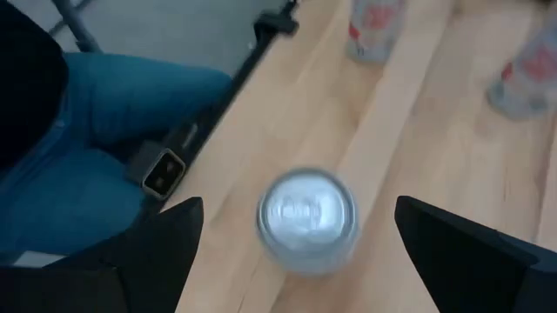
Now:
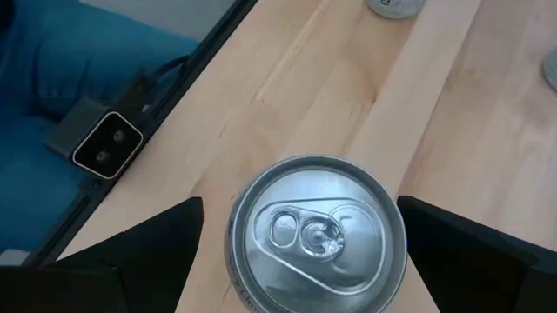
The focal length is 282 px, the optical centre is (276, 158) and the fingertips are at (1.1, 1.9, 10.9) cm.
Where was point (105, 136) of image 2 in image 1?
[161, 166]
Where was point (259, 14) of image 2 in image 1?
[266, 69]
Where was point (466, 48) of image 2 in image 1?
[427, 81]
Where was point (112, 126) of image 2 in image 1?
[165, 159]
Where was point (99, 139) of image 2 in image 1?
[158, 169]
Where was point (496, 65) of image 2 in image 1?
[451, 92]
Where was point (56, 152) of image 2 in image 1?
[133, 180]
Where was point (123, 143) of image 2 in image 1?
[172, 170]
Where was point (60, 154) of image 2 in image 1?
[136, 181]
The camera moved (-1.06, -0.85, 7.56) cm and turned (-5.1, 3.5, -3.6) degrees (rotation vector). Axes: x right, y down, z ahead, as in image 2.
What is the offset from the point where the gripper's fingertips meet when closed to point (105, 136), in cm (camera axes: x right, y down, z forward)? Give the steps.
Match in image 1: (161, 166)
Lens distortion: small
Without the rotation = (161, 166) rotated by (5.1, -3.5, 3.6) degrees = (141, 133)
Disparity in x = 141 - 105 = 36 px
Pixels from centre = 141 - 276 = -135 px
Depth = (focal length × move right - pixels from centre × move ahead) / disparity = (282 × (-1.06) - (-135) × 7.56) / 36 = (-298.92 - (-1020.6)) / 36 = 721.68 / 36 = 20.0 cm
Right of the camera = (x - centre x) × depth / focal length = (105 - 276) × 20.0 / 282 = -12.1 cm
Down from the camera = (y - centre y) × depth / focal length = (136 - 158) × 20.0 / 282 = -1.6 cm
From the fingertips = (right, down, depth) - fingertips = (-12.1, -1.6, 20.0) - (1.1, 1.9, 10.9) = (-13.2, -3.5, 9.1) cm
Between the fingers? no
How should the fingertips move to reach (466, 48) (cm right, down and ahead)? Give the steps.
Match in image 1: (427, 81)
Lens distortion: small
Without the rotation = (427, 81) rotated by (5.1, -3.5, 3.6) degrees = (414, 65)
Disparity in x = 414 - 466 = -52 px
Pixels from centre = 414 - 276 = 138 px
Depth = (focal length × move right - pixels from centre × move ahead) / disparity = (282 × (-1.06) - 138 × 7.56) / (-52) = (-298.92 - 1043.28) / (-52) = -1342.2 / (-52) = 25.8 cm
Right of the camera ≈ 17.6 cm
Down from the camera ≈ -10.3 cm
From the fingertips = (right, down, depth) - fingertips = (17.6, -10.3, 25.8) - (1.1, 1.9, 10.9) = (16.5, -12.2, 14.9) cm
Between the fingers? no
